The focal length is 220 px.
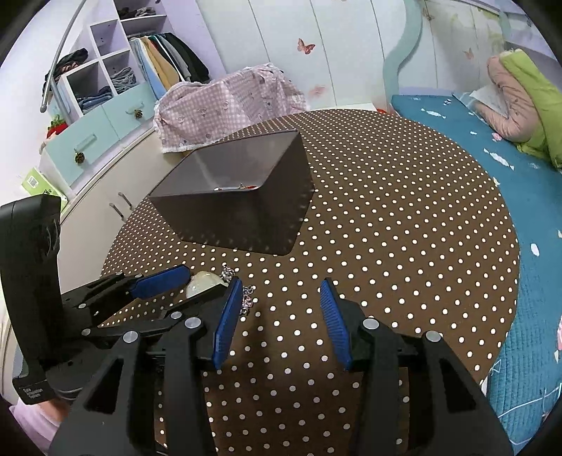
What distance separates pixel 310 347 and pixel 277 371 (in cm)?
2.6

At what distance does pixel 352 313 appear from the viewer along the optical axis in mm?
84

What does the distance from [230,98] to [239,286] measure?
939 millimetres

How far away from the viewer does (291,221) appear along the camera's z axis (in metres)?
0.177

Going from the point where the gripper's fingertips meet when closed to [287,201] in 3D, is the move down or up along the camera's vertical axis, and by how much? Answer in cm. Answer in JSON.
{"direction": "up", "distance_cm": 5.8}

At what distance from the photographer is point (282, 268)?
17.2cm

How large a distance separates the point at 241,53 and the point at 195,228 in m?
1.616

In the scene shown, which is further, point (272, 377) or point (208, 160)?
point (208, 160)

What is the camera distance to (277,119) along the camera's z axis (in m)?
0.446

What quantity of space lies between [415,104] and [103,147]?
1.770 meters

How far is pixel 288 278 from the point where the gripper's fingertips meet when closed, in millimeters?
35

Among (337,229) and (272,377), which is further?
(337,229)

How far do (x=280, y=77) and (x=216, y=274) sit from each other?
1.317m

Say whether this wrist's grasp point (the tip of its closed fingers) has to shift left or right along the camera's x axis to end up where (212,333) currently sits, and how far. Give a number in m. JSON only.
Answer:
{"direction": "left", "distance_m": 0.027}

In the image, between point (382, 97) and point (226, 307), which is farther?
point (382, 97)

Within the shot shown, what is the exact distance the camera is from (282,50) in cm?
113.0

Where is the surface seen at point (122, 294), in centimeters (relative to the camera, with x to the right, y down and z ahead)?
(-13.0, 5.4, 13.7)

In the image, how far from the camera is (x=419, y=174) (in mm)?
197

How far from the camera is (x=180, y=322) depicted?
0.072 m

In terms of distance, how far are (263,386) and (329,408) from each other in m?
0.044

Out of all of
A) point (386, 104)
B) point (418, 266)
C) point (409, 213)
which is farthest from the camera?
point (386, 104)

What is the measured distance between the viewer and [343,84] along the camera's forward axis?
1.243 metres

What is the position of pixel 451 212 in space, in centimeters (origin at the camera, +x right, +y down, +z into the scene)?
(15.5, -1.5, 15.1)

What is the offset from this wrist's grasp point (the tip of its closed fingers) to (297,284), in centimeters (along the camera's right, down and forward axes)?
(1.1, 0.5, 2.9)

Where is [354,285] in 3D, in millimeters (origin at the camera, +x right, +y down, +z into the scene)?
(51, 40, 143)

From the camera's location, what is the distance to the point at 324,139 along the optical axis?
309 millimetres

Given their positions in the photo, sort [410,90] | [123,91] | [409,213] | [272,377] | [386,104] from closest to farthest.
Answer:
[272,377] < [409,213] < [123,91] < [410,90] < [386,104]
